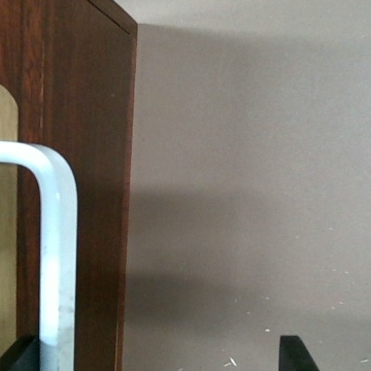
The front-to-back separation from the spot at pixel (302,20) back to the spot at pixel (136,215) is 4.0 centimeters.
The real-world distance between the spot at pixel (136,215) and the spot at pixel (281,368) is approximately 17.6 centimeters.
The estimated depth of the spot at pixel (281,368) from the camera is 14.5 centimeters.
From the viewpoint of this photo, the spot at pixel (128,256) is 30.3 centimeters away.
Checking the spot at pixel (16,72) against the spot at pixel (89,296), the farther from the camera turns out to be the spot at pixel (89,296).
The 3D distance between the spot at pixel (128,256) and the spot at pixel (302,20) comes to 20.3 centimeters.
